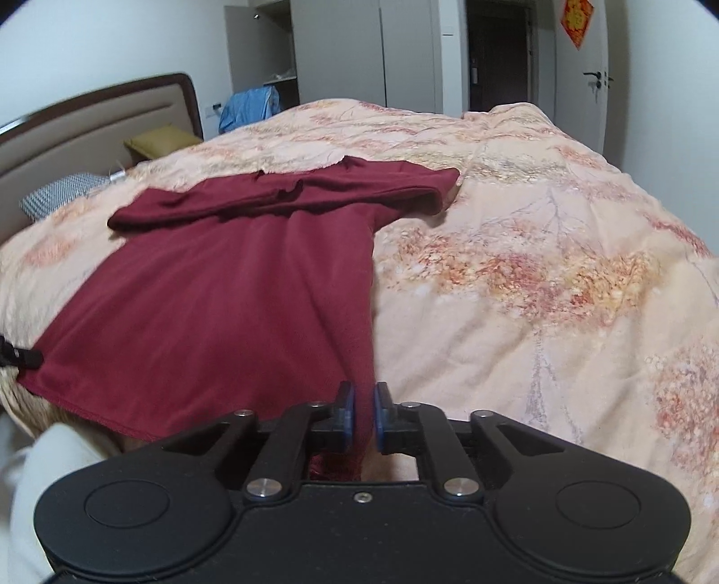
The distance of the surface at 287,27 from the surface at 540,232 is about 403.3 cm.
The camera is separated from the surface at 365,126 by 113.0 cm.
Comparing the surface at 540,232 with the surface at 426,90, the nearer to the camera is the surface at 540,232.
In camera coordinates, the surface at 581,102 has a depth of 167.6 cm.
